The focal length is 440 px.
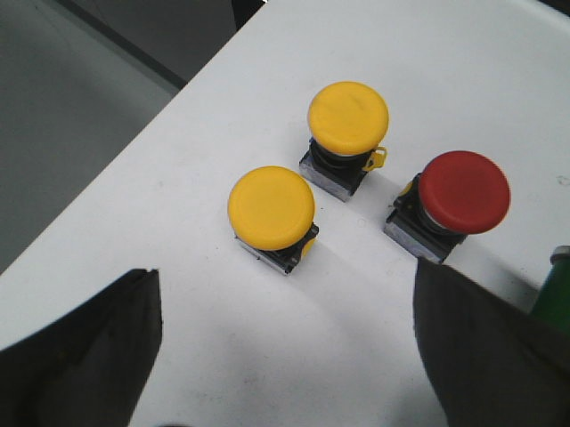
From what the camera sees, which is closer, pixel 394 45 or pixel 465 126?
pixel 465 126

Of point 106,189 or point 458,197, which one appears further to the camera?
point 106,189

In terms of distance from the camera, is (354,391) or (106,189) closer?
(354,391)

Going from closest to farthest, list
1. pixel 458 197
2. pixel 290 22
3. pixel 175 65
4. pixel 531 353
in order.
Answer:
1. pixel 531 353
2. pixel 458 197
3. pixel 290 22
4. pixel 175 65

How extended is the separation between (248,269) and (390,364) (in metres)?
0.094

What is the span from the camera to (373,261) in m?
0.255

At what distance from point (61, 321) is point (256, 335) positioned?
172 millimetres

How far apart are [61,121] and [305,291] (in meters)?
1.105

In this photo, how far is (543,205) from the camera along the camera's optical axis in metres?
0.264

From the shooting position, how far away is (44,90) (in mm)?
1179

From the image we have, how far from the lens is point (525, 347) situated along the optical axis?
74 mm

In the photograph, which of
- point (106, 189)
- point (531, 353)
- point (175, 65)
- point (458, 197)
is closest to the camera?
point (531, 353)

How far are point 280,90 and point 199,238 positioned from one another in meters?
0.113

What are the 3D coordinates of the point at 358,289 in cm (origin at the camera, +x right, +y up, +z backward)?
(4.1, -5.5, -25.0)

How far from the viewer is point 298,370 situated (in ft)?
0.773

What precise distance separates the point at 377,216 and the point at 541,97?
0.138 m

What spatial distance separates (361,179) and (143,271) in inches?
6.49

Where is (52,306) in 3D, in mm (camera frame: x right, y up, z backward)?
(-132, -64, -248)

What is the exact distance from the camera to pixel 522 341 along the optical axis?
7.6 centimetres

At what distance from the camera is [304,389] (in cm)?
23.3

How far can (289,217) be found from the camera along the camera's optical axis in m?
0.187

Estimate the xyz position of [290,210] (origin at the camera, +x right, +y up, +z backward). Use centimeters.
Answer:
(0.2, -0.7, -18.8)

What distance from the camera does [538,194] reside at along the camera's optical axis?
0.266 meters
